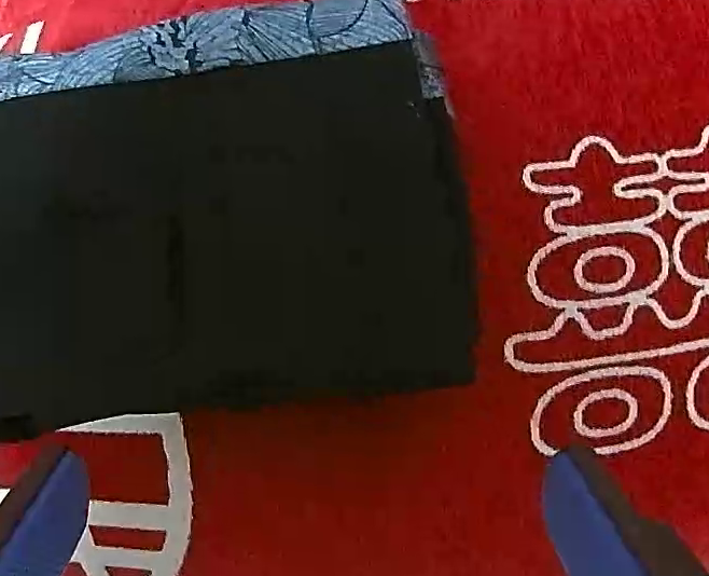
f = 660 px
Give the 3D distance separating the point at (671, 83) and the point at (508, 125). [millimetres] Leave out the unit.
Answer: 110
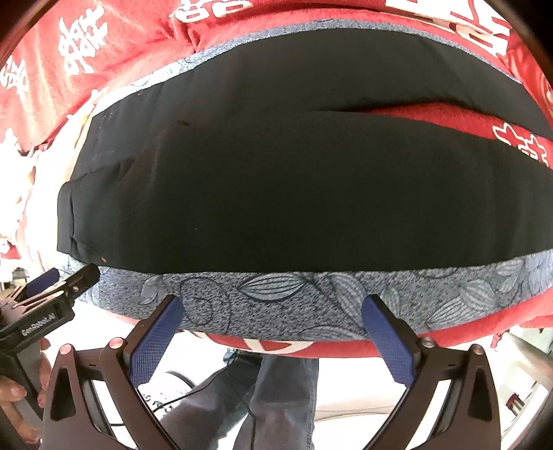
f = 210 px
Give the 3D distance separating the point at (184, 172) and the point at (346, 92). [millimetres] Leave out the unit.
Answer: 150
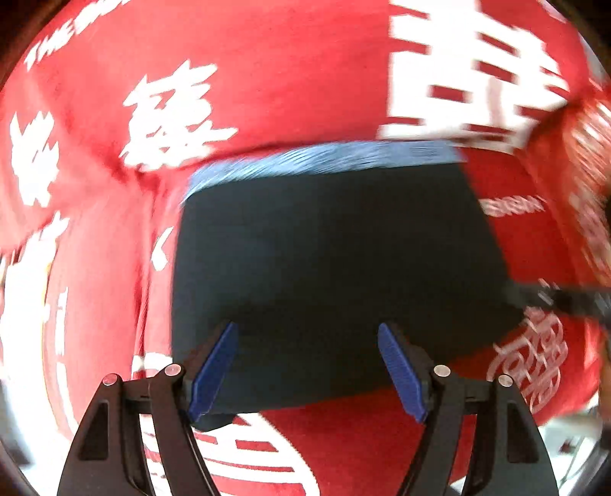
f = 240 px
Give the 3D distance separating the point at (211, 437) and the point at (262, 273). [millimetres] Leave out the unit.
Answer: 193
